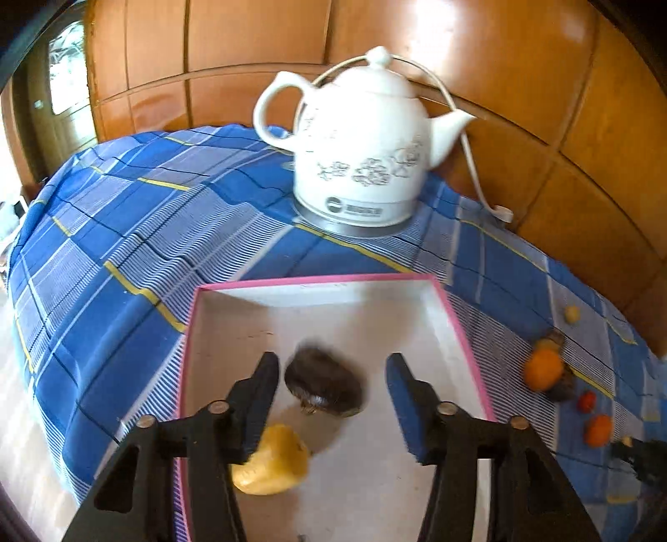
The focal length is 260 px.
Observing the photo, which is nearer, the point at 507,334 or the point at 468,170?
the point at 507,334

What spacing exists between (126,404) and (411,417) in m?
0.190

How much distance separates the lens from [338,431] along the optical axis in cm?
14.5

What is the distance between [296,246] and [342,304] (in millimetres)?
81

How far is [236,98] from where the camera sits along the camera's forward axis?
0.403 metres

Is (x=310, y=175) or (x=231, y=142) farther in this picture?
(x=231, y=142)

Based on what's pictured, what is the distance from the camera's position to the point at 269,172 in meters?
0.320

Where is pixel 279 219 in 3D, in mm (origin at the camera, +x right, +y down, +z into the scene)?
(-58, -78, 269)

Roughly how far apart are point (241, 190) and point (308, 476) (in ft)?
1.000

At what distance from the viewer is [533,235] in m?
0.342

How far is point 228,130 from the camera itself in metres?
0.442

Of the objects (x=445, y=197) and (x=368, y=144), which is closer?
(x=368, y=144)

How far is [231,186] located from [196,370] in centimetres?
23.6

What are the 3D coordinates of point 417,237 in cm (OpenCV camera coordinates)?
(9.8, -6.1, 27.9)

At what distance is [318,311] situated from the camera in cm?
19.9

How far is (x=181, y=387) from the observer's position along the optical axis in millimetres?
122

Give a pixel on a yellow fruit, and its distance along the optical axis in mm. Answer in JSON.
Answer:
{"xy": [277, 463], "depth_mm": 104}

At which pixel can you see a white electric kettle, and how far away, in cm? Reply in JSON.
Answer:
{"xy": [363, 159], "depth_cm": 20.2}

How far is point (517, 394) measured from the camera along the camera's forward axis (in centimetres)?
17.1

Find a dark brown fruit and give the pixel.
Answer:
(323, 386)
